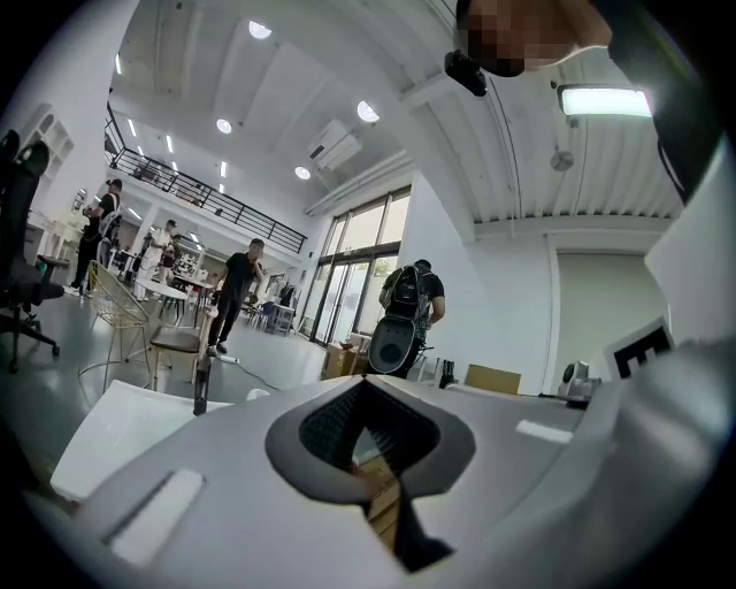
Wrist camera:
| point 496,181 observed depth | 1.4 metres. |
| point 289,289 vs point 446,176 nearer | Point 446,176. |
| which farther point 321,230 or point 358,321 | Point 321,230. |
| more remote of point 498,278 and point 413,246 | Point 413,246. |
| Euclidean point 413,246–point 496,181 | 1.7 metres. |
